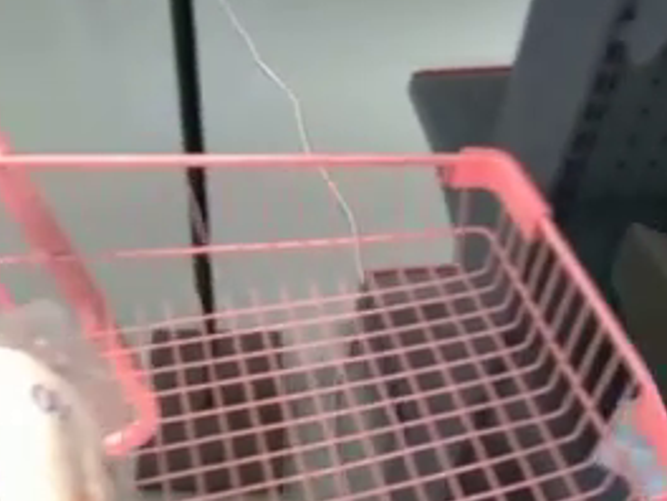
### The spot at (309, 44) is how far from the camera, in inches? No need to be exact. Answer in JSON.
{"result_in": 77}

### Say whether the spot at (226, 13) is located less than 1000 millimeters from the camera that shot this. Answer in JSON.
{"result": false}

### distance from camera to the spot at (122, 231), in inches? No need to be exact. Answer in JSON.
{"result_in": 59}

